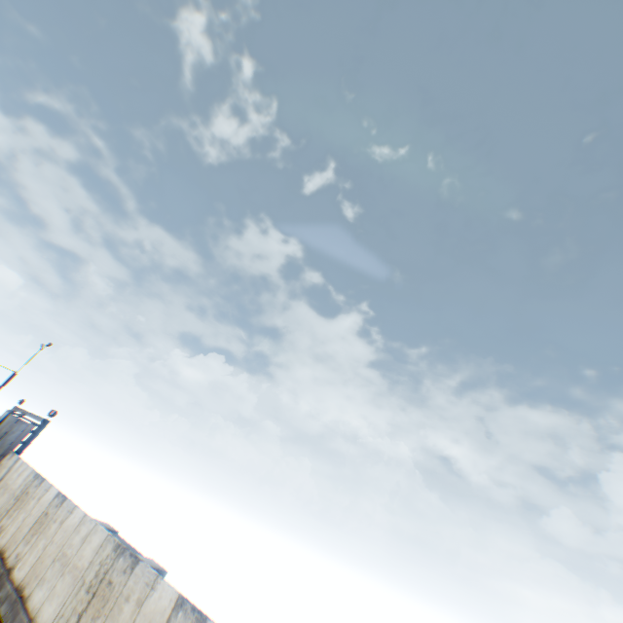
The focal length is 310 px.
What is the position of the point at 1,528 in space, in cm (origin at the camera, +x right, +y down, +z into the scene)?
(-1560, 1090, 1567)

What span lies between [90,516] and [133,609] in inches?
220

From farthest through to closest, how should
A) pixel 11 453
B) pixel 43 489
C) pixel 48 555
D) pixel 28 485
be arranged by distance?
pixel 11 453
pixel 28 485
pixel 43 489
pixel 48 555

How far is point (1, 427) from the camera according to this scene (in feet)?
89.2

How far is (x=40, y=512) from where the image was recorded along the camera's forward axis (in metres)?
14.8

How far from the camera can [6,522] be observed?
51.9 ft

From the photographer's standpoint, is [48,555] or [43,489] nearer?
[48,555]

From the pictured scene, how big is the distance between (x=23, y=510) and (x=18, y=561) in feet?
11.1

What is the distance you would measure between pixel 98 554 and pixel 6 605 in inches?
179

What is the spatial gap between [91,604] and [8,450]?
65.0 feet

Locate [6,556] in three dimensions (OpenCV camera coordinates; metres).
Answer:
(-13.57, 10.89, 13.85)

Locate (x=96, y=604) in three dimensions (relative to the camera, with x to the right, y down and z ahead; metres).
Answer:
(-6.71, 9.15, 9.74)

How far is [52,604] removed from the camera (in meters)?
10.7

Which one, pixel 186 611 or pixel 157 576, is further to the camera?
pixel 157 576

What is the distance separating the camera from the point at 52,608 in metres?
10.5

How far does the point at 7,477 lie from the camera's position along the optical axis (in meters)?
19.4

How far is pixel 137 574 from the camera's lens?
971 centimetres

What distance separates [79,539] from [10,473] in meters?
12.3

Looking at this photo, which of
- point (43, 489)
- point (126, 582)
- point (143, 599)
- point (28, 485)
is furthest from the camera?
point (28, 485)

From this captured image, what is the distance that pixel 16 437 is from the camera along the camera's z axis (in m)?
23.8

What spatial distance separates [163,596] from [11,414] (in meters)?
30.7

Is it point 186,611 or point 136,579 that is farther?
point 136,579

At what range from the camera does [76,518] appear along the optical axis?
43.2 feet
